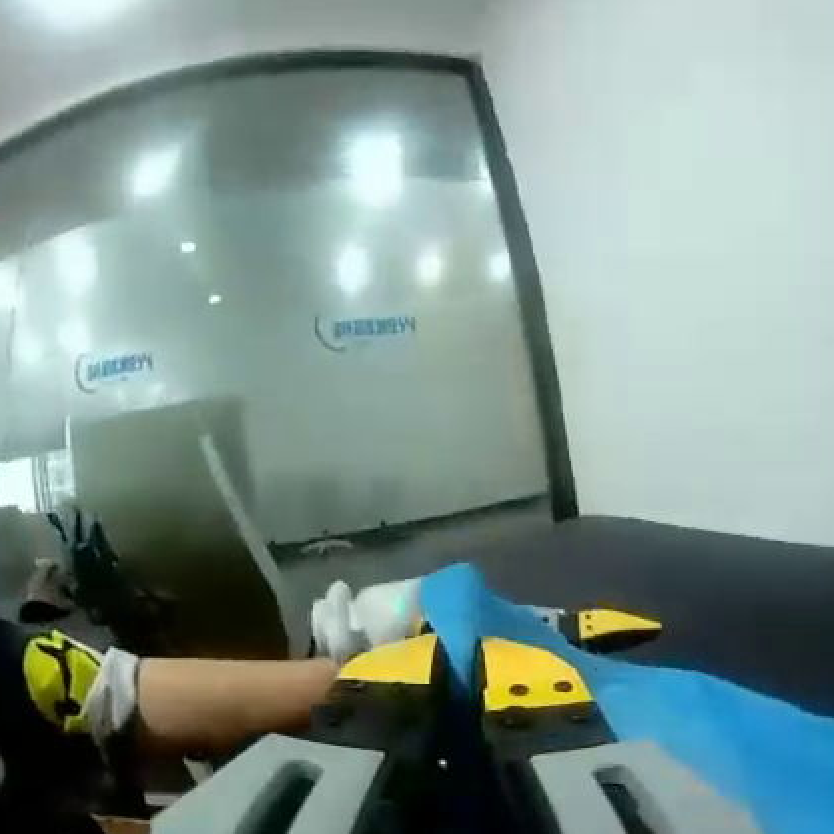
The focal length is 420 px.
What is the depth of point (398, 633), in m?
0.21
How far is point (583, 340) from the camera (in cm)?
94.9
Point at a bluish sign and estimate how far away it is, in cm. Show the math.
Pixel: (338, 334)
Edges: (316, 334), (414, 334)
Size in the image = 414 - 316 = 98 px
Physical size ~ 23.7 cm
Depth = focal length * physical size / size in the image = 420 * 23.7 / 98 = 101.6 cm
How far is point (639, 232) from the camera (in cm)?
70.5
